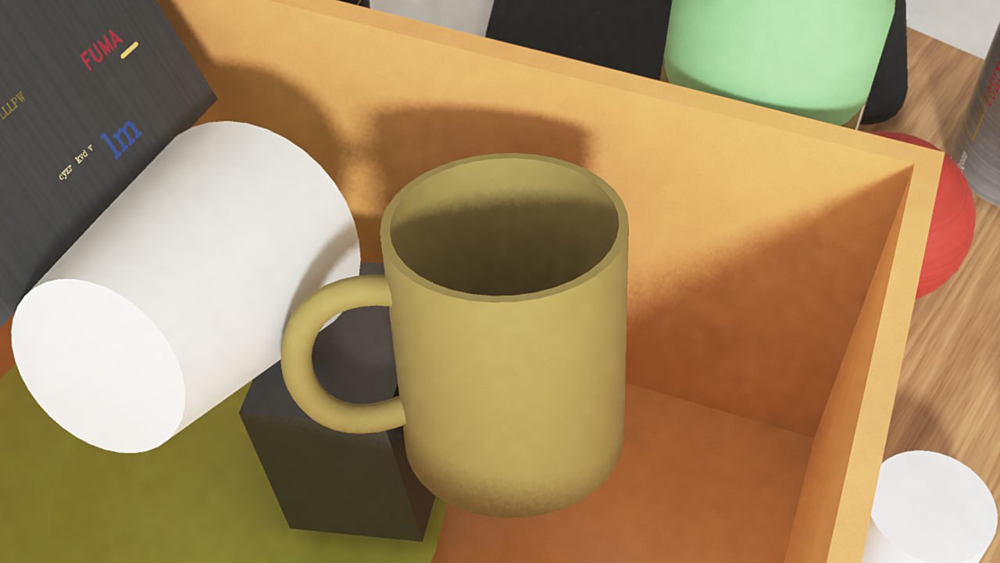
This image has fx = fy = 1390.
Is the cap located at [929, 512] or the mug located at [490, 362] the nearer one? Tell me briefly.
I'd say the mug.
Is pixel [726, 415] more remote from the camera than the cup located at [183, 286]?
Yes.
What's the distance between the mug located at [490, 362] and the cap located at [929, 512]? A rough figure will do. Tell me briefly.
They're about 22 cm apart.
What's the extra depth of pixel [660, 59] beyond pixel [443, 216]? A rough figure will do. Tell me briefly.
About 25 cm.
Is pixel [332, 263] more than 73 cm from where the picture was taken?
No.
